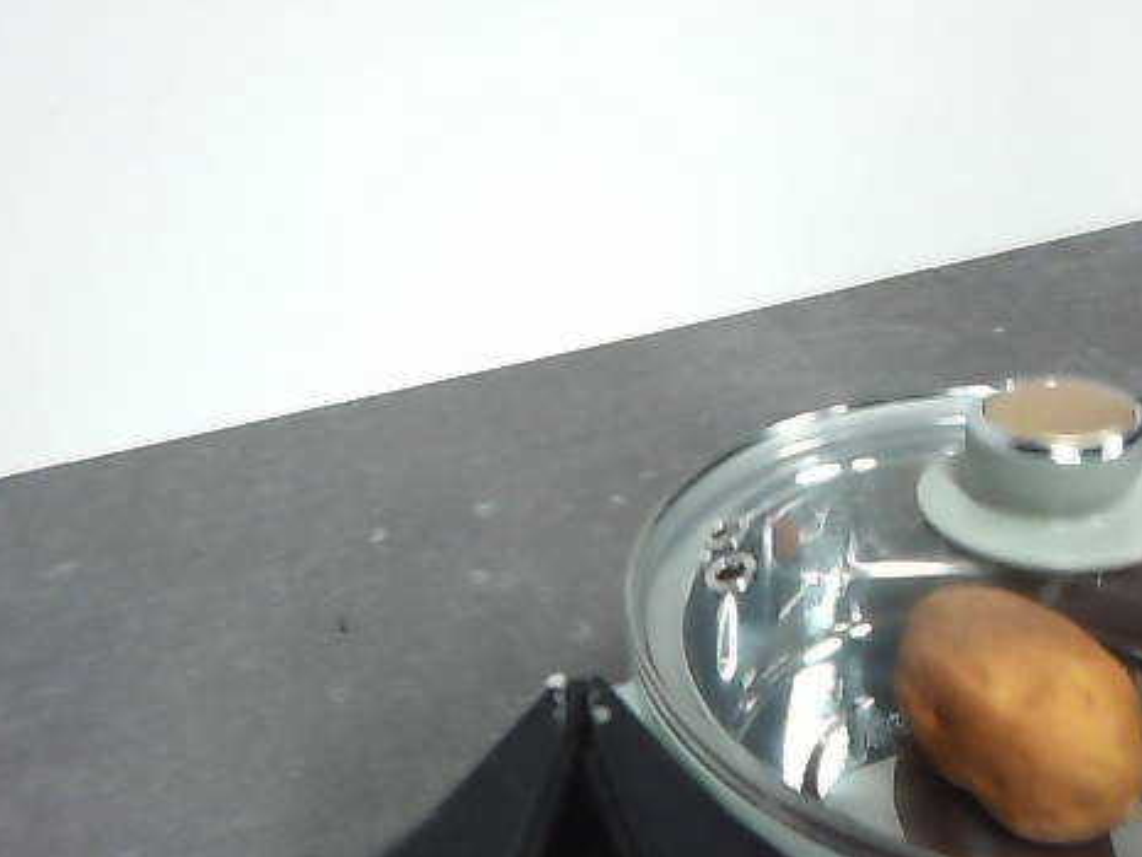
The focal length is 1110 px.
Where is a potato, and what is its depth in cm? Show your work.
Location: (1027, 715)
Edge pixels: (960, 787), (1085, 632)
Size in pixels = √((1085 - 960)² + (787 - 632)²) = 199 px
True size ≈ 6.3 cm
Distance from the camera = focal length · true size / size in pixels = 1110 · 6.3 / 199 = 35.1 cm
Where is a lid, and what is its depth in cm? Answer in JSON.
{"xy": [782, 573], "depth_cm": 39.3}
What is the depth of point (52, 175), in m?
0.700
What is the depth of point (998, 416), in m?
0.305
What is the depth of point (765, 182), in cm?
83.4
